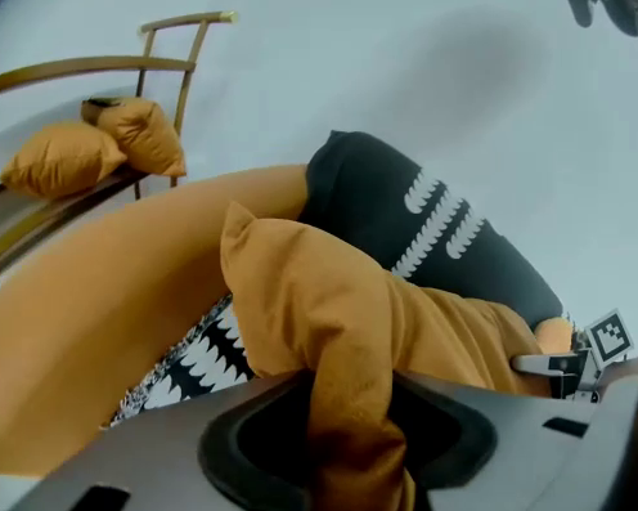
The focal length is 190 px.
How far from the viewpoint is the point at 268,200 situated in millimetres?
258

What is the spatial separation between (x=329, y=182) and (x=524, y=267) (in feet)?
1.549

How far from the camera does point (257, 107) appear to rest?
441 millimetres

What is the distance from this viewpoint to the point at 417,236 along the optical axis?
34.8 cm

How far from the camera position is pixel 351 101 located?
358mm

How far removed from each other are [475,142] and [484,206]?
138 mm

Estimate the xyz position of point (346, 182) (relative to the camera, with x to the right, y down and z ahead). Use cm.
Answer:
(4.9, -13.9, 35.4)

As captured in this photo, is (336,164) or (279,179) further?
(336,164)

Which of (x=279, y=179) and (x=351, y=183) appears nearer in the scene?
(x=279, y=179)

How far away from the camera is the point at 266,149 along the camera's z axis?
1.553ft

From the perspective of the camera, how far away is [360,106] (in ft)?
1.166

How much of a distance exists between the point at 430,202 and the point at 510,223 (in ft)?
0.715

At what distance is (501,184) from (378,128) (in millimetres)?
287

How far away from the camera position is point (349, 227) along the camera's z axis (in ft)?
1.231

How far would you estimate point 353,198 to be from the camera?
1.174 feet

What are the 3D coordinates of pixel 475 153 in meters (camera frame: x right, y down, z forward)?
(0.308, -0.219, 0.301)

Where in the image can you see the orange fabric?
[351, 461]
